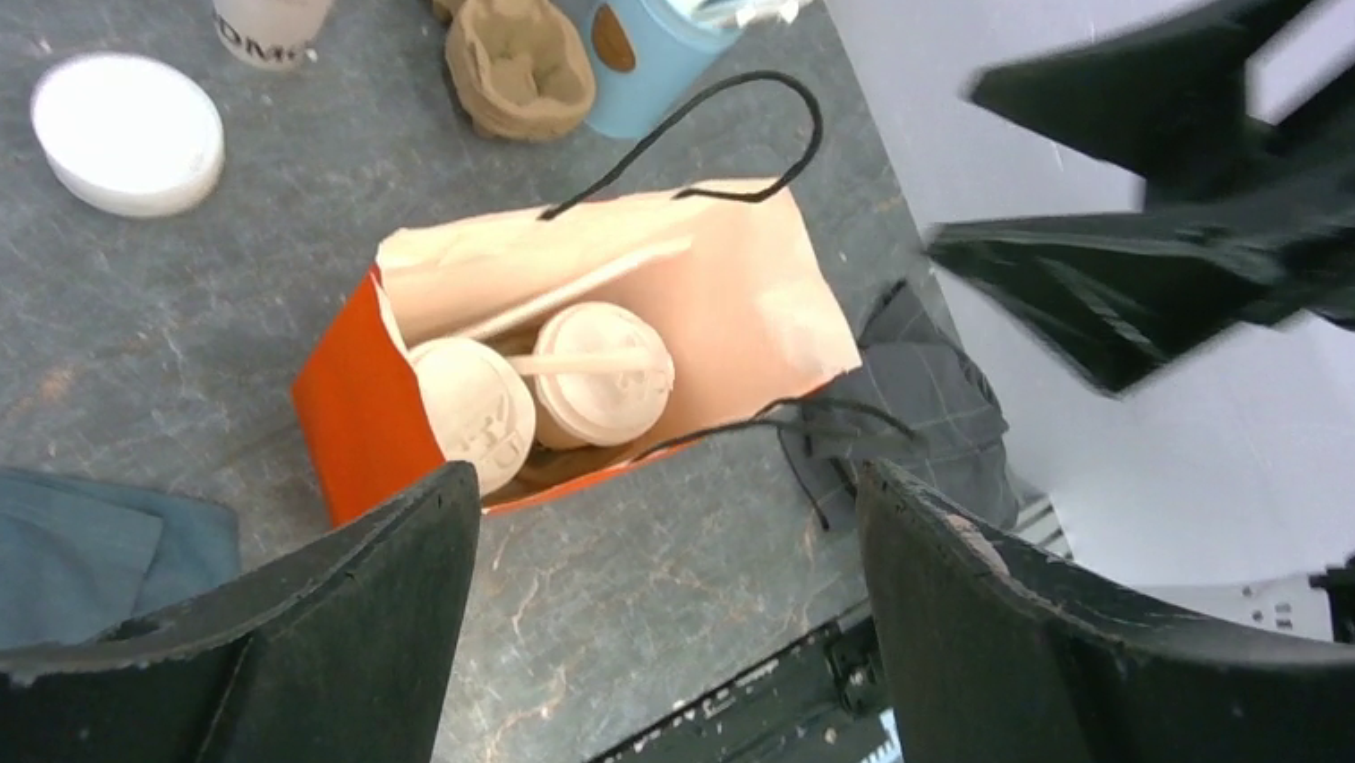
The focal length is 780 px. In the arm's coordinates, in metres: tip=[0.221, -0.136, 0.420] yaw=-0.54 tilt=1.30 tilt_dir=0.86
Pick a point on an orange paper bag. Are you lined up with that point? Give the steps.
Orange paper bag: pixel (697, 255)
Going straight down, the gripper lands at: (325, 615)
Error right in the picture ≈ 0.147 m
Error up in the picture ≈ 0.196 m
Picture right, in the arm's axes = (cos(yaw), sin(yaw)) = (cos(-0.54), sin(-0.54)) = (0.858, -0.514)
Picture up, in the arm's axes = (-sin(yaw), cos(yaw)) = (0.514, 0.858)
Move = error right * picture right + error up * picture up = 0.147 * (0.858, -0.514) + 0.196 * (0.514, 0.858) = (0.227, 0.093) m
Target = tip + move = (0.221, -0.136) + (0.227, 0.093) = (0.448, -0.043) m
Distance to move = sqrt(0.227^2 + 0.093^2) = 0.245 m
Lined up (within 0.02 m)? 0.245 >= 0.02, so no
